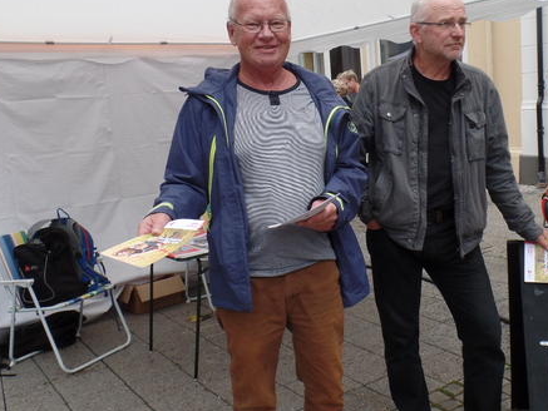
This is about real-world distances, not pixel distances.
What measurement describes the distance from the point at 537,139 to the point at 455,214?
6.33 meters

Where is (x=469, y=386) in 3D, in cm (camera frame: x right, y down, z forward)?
(76, 71, 238)

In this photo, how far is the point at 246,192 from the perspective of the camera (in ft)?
6.68

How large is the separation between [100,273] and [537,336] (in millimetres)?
2933

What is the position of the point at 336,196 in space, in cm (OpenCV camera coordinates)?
(20, -3, 201)

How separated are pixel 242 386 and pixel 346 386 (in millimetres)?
1245

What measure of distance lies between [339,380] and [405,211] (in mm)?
648

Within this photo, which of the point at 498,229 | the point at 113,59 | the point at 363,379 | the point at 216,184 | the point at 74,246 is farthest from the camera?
the point at 498,229

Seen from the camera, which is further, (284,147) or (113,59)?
(113,59)

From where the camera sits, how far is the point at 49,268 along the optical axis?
3.90 meters

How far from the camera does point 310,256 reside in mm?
2079

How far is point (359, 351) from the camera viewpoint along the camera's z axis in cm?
363

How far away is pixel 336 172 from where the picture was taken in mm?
2108

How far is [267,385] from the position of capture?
6.98ft

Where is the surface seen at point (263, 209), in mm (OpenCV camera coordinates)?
(-30, 13, 2034)

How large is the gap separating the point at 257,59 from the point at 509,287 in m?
1.39

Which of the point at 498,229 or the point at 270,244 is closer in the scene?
the point at 270,244

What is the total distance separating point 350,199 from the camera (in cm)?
207

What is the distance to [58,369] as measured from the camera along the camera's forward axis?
153 inches

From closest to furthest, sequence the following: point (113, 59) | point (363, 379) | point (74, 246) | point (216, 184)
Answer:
point (216, 184), point (363, 379), point (74, 246), point (113, 59)

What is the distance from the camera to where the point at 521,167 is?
8.12m

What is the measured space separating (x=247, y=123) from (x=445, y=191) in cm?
80
